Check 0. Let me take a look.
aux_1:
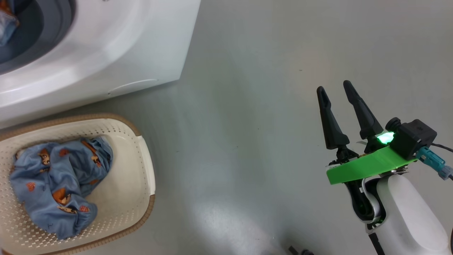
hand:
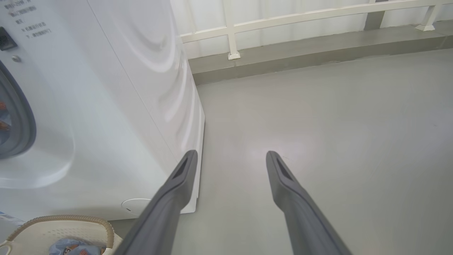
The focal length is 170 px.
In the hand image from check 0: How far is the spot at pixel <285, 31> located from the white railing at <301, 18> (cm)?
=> 16.0
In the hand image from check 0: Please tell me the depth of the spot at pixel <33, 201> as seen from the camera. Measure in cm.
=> 39.1
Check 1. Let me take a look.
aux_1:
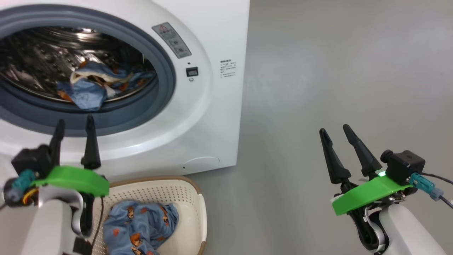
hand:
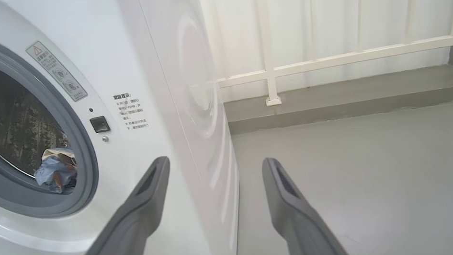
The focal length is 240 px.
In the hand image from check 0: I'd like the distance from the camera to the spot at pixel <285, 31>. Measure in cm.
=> 109.4
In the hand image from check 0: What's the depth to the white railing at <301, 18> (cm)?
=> 93.9
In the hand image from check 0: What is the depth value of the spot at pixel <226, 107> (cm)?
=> 83.7
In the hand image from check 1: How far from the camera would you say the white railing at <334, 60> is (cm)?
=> 114.7
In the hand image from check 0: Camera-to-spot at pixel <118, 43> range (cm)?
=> 23.1
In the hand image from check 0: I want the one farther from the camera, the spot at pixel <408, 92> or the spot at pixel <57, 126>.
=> spot at pixel <408, 92>
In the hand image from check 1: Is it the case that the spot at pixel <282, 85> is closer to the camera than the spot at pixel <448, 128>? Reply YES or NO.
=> NO
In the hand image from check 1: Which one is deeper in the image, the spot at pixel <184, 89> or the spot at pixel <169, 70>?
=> spot at pixel <184, 89>
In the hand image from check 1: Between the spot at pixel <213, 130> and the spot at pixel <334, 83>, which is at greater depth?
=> spot at pixel <334, 83>
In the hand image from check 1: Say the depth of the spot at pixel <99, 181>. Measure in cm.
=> 36.0
